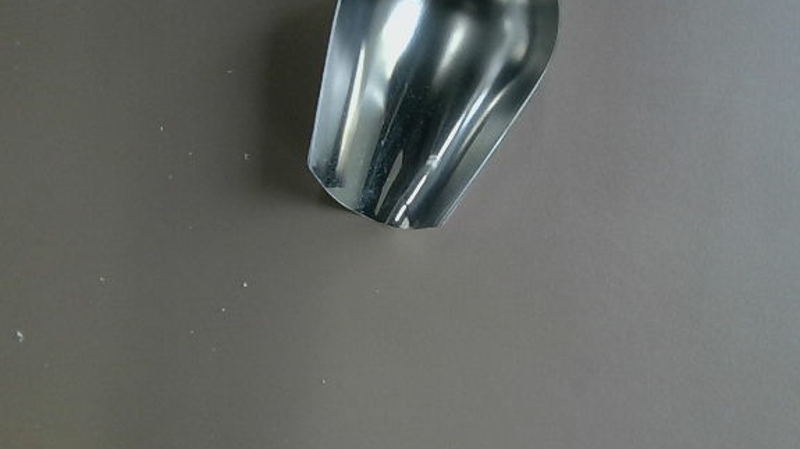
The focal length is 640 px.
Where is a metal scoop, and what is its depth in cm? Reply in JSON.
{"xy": [443, 35], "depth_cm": 30.5}
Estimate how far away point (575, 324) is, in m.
0.326
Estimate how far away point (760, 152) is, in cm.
32.9
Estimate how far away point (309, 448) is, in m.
0.321
